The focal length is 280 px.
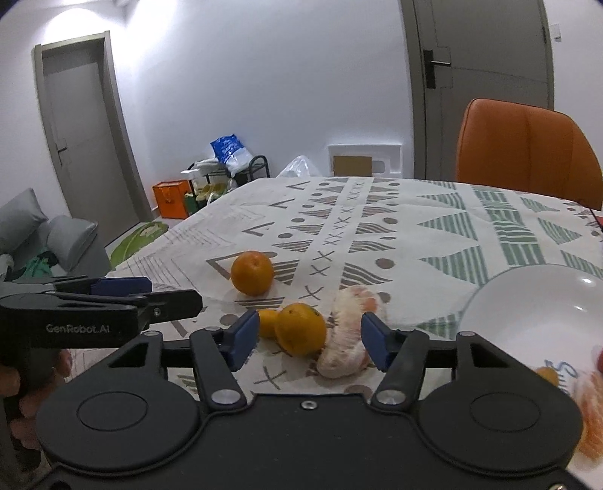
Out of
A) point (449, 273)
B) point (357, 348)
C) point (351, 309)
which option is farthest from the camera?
point (449, 273)

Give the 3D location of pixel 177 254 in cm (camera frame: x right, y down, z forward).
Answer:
(-17.5, 0.8, 34.6)

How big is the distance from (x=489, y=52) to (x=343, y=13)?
2.808ft

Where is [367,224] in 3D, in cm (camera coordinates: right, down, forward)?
(7.3, -3.0, 34.5)

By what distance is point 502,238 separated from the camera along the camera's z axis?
10.97 inches

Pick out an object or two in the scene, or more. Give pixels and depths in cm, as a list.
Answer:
- peeled citrus (345, 339): 19.0 cm
- small orange (300, 329): 18.4 cm

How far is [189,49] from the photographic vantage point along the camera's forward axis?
1.61 metres

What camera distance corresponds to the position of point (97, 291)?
184 millimetres

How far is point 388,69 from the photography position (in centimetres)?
130.8

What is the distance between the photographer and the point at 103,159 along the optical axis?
196.0cm

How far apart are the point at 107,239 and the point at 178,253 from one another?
2.48 meters

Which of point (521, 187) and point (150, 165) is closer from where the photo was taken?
point (521, 187)

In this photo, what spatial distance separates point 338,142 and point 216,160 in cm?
85.6

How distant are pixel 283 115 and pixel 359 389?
181.6 cm

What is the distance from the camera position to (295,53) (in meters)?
1.43

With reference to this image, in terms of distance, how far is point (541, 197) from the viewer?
14.20 inches

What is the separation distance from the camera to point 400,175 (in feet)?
5.21

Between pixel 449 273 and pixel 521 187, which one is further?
pixel 521 187
